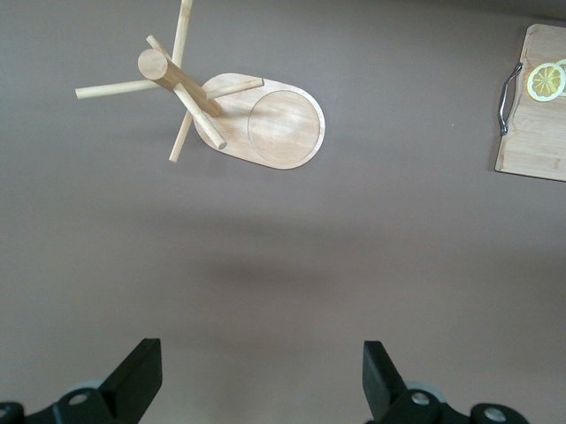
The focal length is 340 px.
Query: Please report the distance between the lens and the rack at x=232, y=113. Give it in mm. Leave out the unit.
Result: 550
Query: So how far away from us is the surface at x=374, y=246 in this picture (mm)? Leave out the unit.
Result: 608
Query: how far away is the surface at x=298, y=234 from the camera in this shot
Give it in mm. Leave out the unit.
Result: 600
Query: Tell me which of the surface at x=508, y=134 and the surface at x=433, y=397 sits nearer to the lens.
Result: surface at x=433, y=397
